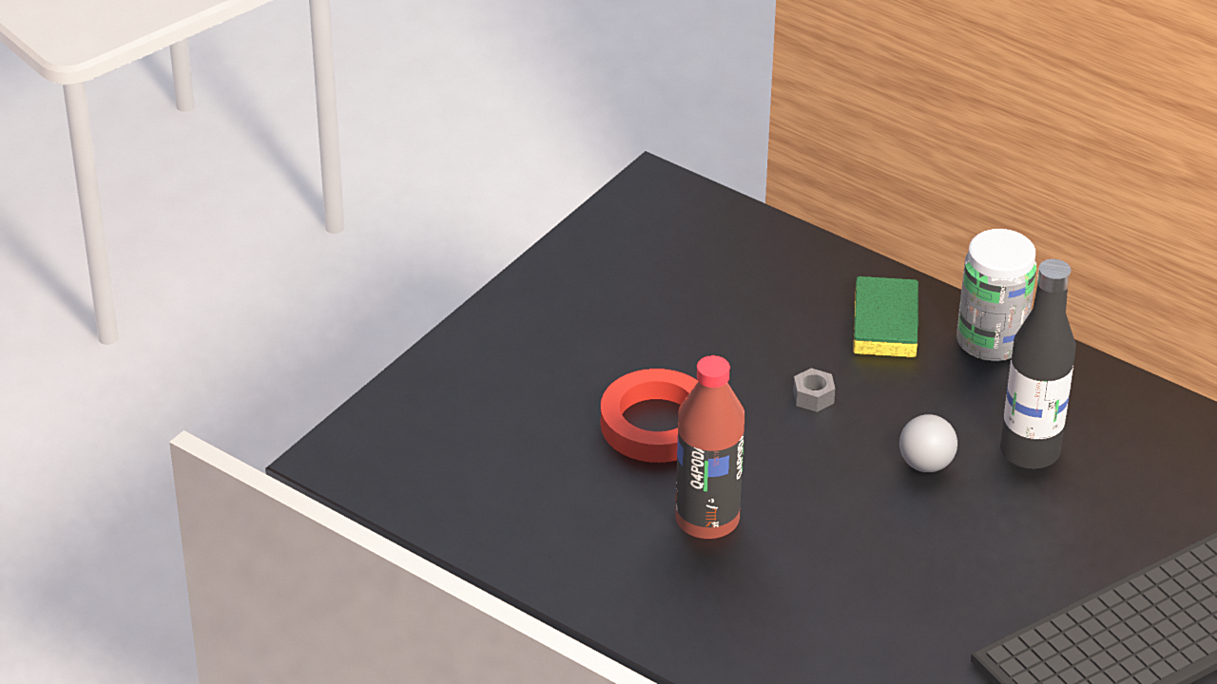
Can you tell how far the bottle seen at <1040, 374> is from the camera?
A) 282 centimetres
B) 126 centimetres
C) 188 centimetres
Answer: A
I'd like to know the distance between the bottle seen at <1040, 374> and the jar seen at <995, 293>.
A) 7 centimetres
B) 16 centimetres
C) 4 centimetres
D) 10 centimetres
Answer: B
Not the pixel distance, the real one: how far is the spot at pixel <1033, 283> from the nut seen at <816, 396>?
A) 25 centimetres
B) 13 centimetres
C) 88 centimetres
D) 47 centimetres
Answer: A
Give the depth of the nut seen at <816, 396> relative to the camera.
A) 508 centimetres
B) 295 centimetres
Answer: B
